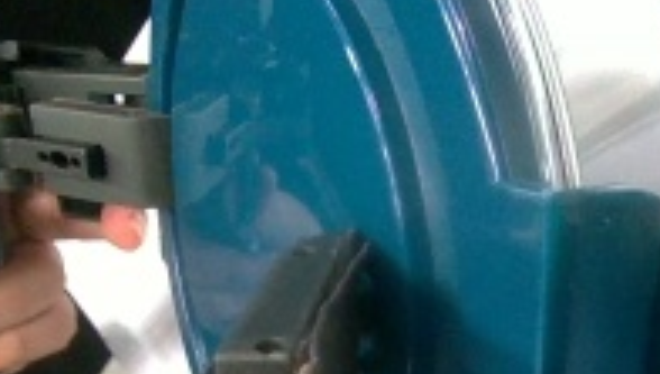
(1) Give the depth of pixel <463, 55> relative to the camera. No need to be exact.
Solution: 8 cm
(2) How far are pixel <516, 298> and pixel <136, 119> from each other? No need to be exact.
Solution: 13 cm
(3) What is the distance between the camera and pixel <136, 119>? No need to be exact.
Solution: 19 cm
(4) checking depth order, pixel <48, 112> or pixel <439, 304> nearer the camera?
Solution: pixel <439, 304>
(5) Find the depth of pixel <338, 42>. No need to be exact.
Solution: 10 cm
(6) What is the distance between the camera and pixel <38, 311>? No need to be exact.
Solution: 27 cm
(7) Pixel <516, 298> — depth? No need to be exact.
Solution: 8 cm
